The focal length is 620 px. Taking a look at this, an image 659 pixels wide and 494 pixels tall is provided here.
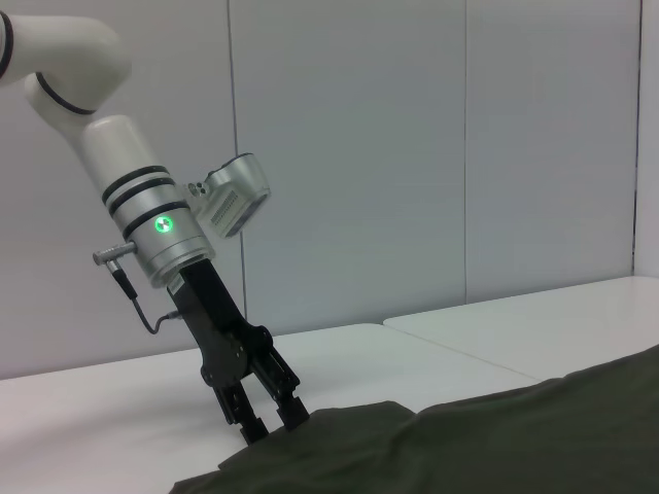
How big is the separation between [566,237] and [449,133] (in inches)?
12.68

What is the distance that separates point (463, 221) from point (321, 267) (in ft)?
0.87

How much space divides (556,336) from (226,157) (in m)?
0.52

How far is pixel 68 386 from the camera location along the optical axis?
27.82 inches

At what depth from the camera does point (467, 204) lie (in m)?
1.01

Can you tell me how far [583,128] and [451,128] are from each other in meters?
0.29

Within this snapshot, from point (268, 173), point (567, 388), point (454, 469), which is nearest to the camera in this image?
point (454, 469)

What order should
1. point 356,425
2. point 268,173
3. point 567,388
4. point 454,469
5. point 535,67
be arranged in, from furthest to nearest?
point 535,67
point 268,173
point 567,388
point 356,425
point 454,469

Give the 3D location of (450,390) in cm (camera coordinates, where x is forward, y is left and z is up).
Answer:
(66.9, -12.3, -15.2)

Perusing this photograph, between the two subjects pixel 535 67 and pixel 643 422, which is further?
pixel 535 67

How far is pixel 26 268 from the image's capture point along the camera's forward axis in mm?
708

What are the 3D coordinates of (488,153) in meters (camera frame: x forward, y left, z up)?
(1.021, -0.249, 0.154)

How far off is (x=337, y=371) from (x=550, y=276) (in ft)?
1.78

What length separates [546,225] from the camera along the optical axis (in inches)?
43.31

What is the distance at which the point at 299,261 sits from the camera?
87.7 centimetres

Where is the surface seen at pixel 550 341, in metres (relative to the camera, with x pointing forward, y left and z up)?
(0.858, -0.293, -0.127)

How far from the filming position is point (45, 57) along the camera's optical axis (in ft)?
1.53

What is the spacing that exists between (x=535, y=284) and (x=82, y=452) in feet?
2.67

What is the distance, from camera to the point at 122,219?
1.656 ft

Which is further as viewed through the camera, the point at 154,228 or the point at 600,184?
the point at 600,184

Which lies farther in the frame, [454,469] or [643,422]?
[643,422]

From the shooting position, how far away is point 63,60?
18.76 inches

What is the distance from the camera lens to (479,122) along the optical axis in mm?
1004
